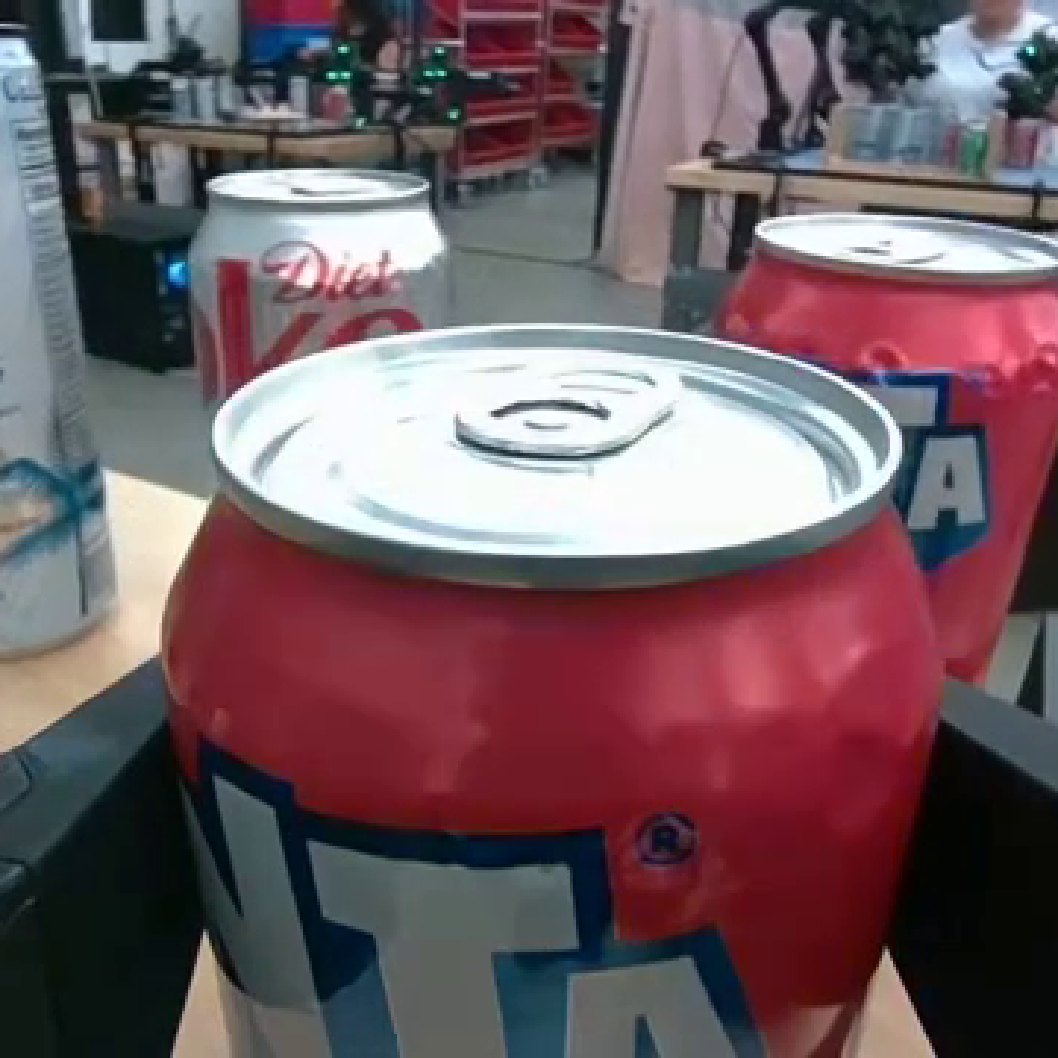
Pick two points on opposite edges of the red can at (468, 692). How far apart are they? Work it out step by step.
Real size ≈ 5.7 cm
Opposite edges: (174, 692), (938, 692)
Size in the image = 938 - 174 = 764 px
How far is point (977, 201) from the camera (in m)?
2.184
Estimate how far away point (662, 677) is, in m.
0.058
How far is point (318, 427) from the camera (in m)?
0.074
